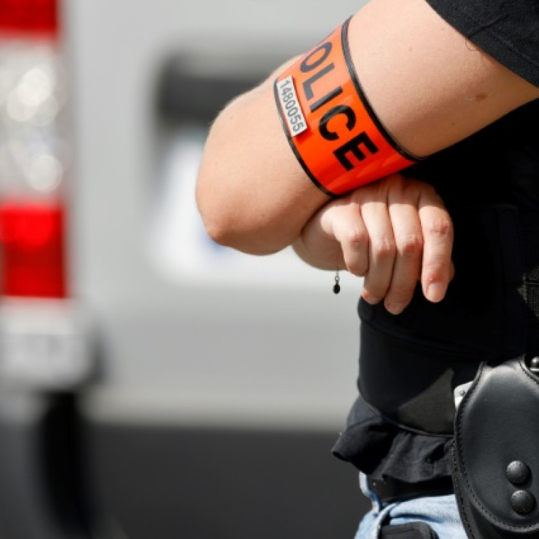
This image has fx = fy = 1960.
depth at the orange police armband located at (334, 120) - 115.1 centimetres
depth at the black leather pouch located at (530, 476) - 116.5 centimetres
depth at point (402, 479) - 122.5 centimetres
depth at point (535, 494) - 116.2 centimetres
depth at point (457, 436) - 118.5 centimetres
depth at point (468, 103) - 113.0 centimetres
